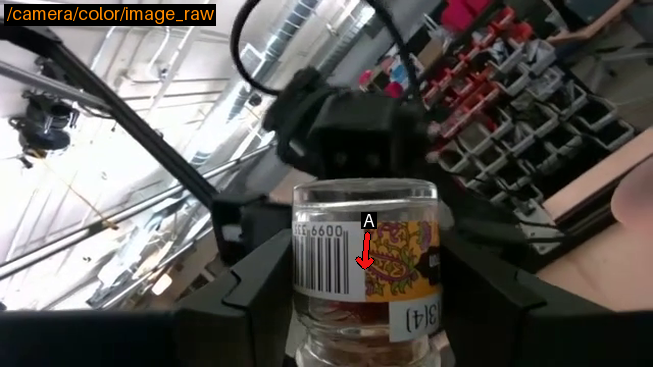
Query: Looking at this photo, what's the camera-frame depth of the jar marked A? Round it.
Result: approximately 3 in
